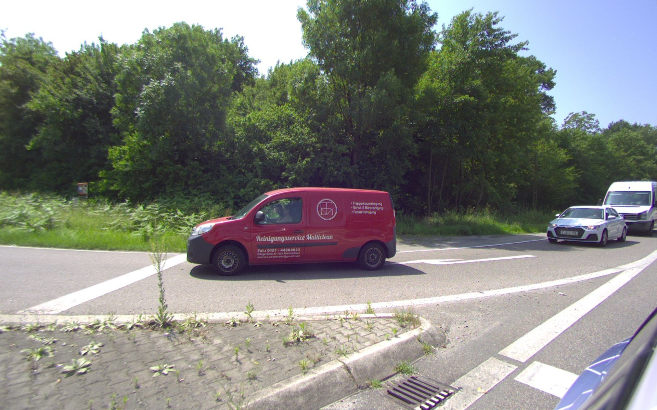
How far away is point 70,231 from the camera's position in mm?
10797

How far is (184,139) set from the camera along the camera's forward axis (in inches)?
679

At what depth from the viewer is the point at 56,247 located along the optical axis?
32.0 feet

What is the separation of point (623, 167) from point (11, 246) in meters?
72.8

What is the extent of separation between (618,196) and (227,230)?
816 inches

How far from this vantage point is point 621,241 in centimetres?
1307

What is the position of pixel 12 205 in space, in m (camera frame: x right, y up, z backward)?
(-14.28, -0.19, -15.56)

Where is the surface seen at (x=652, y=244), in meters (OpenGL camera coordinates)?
(11.80, -1.49, -12.22)

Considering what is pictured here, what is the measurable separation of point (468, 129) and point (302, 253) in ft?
60.3

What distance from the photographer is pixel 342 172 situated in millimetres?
15787

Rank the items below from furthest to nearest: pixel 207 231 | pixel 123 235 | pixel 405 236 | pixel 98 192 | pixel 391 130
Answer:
pixel 98 192 → pixel 391 130 → pixel 405 236 → pixel 123 235 → pixel 207 231

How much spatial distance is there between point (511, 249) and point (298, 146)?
9726 mm

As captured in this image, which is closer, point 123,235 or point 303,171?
point 123,235

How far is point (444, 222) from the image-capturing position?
60.3ft

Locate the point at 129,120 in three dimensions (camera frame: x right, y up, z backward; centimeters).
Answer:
(-931, 374, -1628)

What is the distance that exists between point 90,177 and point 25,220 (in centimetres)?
1039

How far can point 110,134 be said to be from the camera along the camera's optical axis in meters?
19.7

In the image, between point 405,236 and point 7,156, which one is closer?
point 405,236

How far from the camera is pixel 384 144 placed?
666 inches

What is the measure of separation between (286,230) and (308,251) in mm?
622

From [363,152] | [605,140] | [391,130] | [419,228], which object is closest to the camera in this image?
[419,228]

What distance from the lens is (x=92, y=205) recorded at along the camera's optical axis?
1686 centimetres
